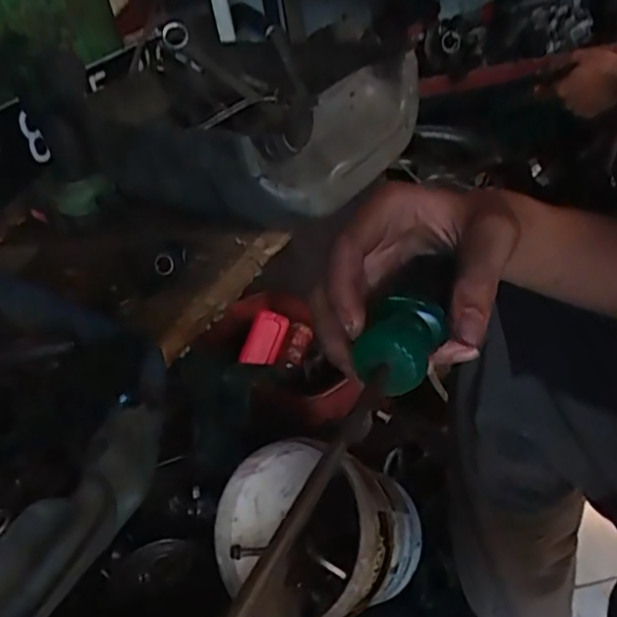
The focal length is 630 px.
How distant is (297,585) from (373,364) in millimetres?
582

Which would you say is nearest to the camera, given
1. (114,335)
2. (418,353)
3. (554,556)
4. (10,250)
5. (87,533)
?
(418,353)

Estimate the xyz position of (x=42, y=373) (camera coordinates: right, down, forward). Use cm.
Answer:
(-21.6, 5.3, 51.0)

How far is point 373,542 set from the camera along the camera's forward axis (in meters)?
0.658

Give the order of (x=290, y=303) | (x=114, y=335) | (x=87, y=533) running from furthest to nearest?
(x=290, y=303), (x=114, y=335), (x=87, y=533)

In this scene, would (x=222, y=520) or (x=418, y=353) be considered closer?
(x=418, y=353)

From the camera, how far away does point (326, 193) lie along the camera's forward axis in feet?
2.134

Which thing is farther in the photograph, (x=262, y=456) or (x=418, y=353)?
(x=262, y=456)

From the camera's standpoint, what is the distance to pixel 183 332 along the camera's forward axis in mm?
588

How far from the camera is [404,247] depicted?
0.321 m

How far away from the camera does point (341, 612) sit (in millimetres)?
646

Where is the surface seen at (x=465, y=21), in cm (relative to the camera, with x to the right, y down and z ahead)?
(32.2, -59.1, 129.3)

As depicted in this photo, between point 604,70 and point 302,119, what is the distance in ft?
1.659

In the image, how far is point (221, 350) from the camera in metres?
1.016

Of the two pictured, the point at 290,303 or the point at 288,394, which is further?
the point at 290,303

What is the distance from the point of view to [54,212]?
0.744 meters

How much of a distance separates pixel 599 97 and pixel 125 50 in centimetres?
68.2

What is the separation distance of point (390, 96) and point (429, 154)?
0.657m

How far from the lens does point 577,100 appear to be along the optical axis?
91.9 centimetres

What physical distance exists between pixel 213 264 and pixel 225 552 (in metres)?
0.342

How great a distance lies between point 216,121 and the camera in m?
0.791

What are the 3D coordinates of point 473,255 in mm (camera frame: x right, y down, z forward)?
(75, -24, 285)

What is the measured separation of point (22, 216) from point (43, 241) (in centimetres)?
6.5
